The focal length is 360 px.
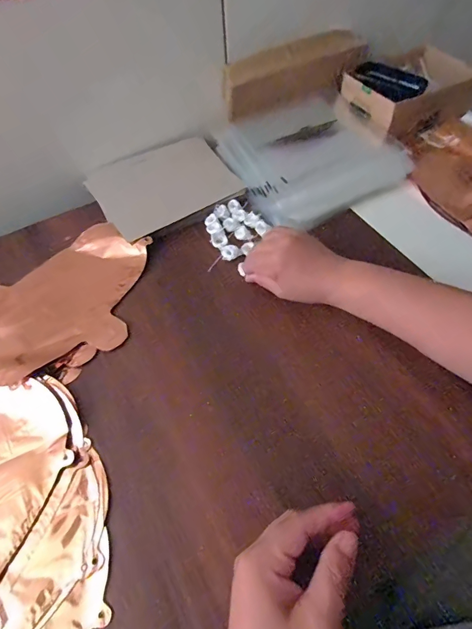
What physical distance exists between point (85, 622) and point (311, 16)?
73.2 cm

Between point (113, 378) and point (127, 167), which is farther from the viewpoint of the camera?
point (127, 167)

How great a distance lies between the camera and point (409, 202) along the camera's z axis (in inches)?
19.27

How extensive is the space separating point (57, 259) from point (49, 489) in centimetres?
28.3

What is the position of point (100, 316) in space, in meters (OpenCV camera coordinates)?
(-0.157, 0.002, 0.419)

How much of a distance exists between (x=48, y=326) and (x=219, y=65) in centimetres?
44.1

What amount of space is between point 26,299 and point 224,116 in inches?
15.72

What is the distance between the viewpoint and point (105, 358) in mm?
391

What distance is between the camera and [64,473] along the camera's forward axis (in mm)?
326

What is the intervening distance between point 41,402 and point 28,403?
0.01 m

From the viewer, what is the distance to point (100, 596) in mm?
276

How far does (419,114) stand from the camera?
0.56 m

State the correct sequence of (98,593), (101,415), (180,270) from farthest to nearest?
1. (180,270)
2. (101,415)
3. (98,593)

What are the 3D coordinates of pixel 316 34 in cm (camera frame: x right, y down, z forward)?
(11.9, -41.2, 53.1)

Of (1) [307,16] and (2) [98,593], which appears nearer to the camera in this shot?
(2) [98,593]

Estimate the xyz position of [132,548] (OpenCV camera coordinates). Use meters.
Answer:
(-0.085, 0.192, 0.297)

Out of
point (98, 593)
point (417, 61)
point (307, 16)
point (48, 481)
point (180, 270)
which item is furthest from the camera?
point (417, 61)

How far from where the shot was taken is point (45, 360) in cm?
38.3

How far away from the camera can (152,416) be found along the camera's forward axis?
0.36 meters

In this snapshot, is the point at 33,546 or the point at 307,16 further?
the point at 307,16

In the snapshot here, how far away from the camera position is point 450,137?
1.789 feet

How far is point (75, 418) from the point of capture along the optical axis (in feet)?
1.15

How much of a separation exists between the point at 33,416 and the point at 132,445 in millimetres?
101
